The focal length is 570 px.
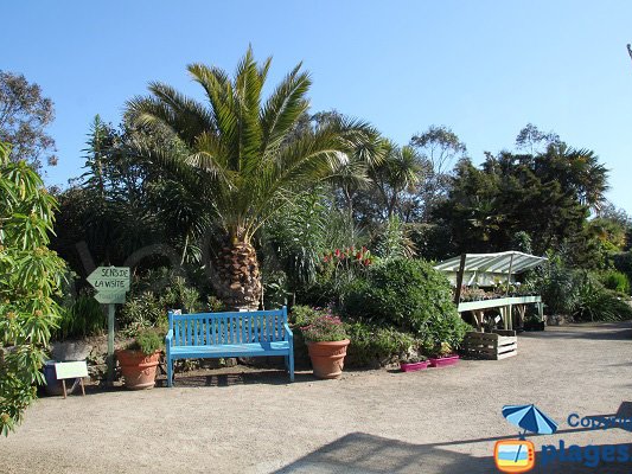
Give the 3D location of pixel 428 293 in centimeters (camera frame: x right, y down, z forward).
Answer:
(204, 102, 1040)

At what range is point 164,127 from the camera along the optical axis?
11.1 m

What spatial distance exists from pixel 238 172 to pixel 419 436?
6.03 metres

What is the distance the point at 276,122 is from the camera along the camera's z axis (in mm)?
10554

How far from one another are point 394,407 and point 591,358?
5652 millimetres

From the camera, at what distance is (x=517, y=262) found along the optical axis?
16.2 metres

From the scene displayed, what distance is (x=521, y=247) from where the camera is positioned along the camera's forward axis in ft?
71.6

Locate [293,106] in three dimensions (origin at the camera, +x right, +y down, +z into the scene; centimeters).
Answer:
(-42, -243, 1064)

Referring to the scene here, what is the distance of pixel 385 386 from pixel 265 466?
3.69m

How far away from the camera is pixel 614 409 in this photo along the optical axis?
6.61 meters

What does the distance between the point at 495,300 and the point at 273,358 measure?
5966mm

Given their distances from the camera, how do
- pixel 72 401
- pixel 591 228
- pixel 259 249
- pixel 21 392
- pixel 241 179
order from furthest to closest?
pixel 591 228, pixel 259 249, pixel 241 179, pixel 72 401, pixel 21 392

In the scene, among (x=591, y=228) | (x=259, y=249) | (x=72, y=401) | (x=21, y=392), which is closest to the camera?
(x=21, y=392)

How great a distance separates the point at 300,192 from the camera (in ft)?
38.4

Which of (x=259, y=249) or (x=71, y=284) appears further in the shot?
(x=259, y=249)

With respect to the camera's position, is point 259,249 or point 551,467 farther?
point 259,249

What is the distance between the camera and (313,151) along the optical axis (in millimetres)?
10321

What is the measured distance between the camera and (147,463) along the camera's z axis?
4.90m

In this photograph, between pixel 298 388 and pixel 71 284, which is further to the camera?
pixel 71 284

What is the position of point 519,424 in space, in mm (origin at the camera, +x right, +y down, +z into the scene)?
(1326, 1222, 3749)

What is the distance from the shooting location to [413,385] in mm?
8278

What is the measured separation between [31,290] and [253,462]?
229 cm

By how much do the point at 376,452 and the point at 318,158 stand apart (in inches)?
242
